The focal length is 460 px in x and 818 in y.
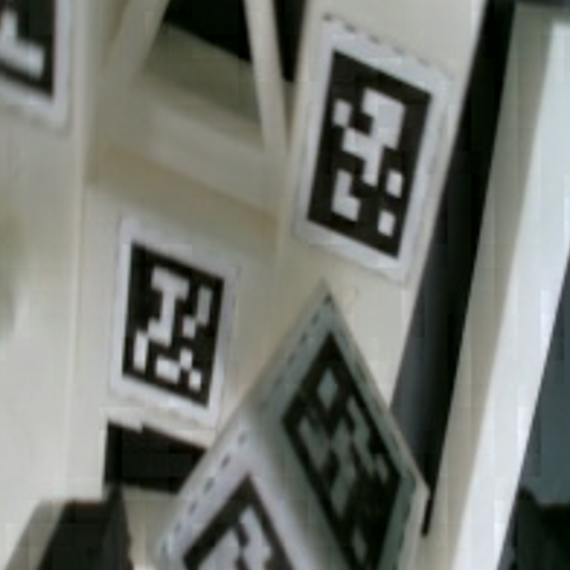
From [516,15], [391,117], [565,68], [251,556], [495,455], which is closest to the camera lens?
[251,556]

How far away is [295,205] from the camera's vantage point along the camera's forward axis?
0.109 m

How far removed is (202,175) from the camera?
0.380ft

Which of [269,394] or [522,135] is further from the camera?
[522,135]

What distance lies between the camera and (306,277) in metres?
0.111

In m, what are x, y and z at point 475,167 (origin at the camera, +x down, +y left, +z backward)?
(-0.028, -0.081, -0.195)

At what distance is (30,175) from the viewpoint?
4.31 inches

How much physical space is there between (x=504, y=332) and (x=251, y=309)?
0.116 meters

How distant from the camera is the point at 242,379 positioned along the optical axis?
0.118 m

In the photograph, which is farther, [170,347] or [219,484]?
[170,347]

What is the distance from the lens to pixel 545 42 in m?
0.156

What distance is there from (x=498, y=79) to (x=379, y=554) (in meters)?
0.145

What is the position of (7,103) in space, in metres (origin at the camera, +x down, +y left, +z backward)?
(-0.023, 0.063, -0.106)

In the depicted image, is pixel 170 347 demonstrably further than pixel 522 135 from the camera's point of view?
No

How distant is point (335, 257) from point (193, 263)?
3.5cm

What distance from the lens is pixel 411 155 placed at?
4.11 inches

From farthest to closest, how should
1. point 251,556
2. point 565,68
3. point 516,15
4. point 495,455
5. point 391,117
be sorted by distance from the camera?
point 495,455
point 516,15
point 565,68
point 391,117
point 251,556

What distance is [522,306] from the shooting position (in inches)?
6.99

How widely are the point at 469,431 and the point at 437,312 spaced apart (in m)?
0.033

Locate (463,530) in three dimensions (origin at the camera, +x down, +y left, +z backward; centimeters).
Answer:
(6.3, -8.2, -21.0)

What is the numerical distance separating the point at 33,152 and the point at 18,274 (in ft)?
0.058

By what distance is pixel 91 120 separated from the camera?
0.110 meters

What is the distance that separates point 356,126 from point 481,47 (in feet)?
0.349
